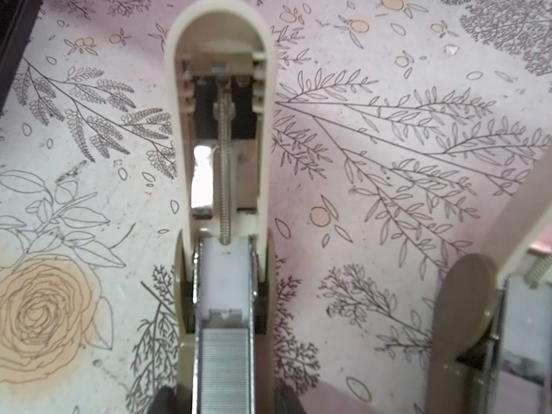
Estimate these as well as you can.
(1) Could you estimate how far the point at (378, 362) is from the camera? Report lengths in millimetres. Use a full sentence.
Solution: From where the picture was taken, the point at (378, 362) is about 108 mm away.
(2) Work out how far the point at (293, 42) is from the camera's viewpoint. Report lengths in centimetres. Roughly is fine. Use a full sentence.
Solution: The point at (293, 42) has a depth from the camera of 16 cm.
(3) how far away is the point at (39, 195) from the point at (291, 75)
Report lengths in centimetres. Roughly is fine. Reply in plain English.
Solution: Straight-line distance, the point at (291, 75) to the point at (39, 195): 11 cm.
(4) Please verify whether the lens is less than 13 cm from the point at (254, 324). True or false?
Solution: true
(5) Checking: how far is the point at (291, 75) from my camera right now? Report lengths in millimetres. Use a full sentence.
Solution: The camera sees the point at (291, 75) at a depth of 155 mm.
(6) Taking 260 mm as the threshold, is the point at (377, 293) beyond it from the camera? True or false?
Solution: false
